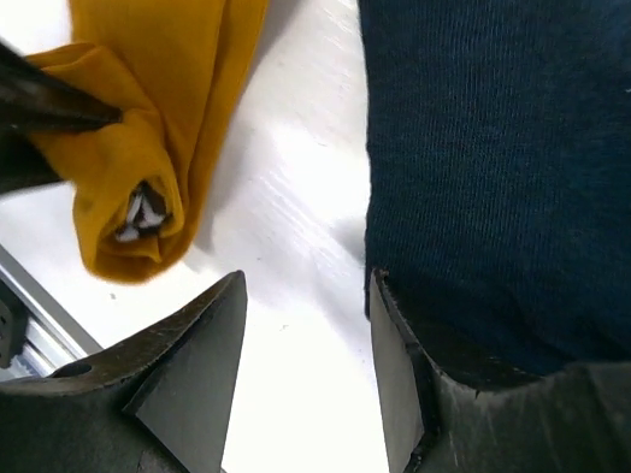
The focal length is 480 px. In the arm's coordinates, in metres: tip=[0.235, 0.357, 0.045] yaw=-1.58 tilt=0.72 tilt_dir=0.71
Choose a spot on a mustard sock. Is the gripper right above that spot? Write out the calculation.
Mustard sock: pixel (170, 11)
Going straight down, the gripper lands at: (354, 248)
Error right in the image ≈ -0.068 m
Error up in the image ≈ 0.083 m
Image right, in the arm's axes = (cos(yaw), sin(yaw)) = (cos(-1.58), sin(-1.58)) = (-0.009, -1.000)
Image up, in the arm's axes = (-sin(yaw), cos(yaw)) = (1.000, -0.009)
Move = error right · image right + error up · image up = -0.068 · (-0.009, -1.000) + 0.083 · (1.000, -0.009) = (0.084, 0.067) m
Target = tip + move = (0.235, 0.357) + (0.084, 0.067) = (0.319, 0.424) m
Length of the move = √(0.084² + 0.067²) = 0.107 m
Lined up (within 0.02 m)? 0.107 ≥ 0.02, so no
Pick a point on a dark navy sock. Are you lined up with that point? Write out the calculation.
Dark navy sock: pixel (534, 66)
Going straight down, the gripper lands at: (354, 248)
Error right in the image ≈ 0.054 m
Error up in the image ≈ 0.066 m
Image right, in the arm's axes = (cos(yaw), sin(yaw)) = (cos(-1.58), sin(-1.58)) = (-0.009, -1.000)
Image up, in the arm's axes = (-sin(yaw), cos(yaw)) = (1.000, -0.009)
Move = error right · image right + error up · image up = 0.054 · (-0.009, -1.000) + 0.066 · (1.000, -0.009) = (0.066, -0.055) m
Target = tip + move = (0.235, 0.357) + (0.066, -0.055) = (0.301, 0.302) m
Length of the move = √(0.066² + (-0.055)²) = 0.086 m
Lined up (within 0.02 m)? 0.086 ≥ 0.02, so no
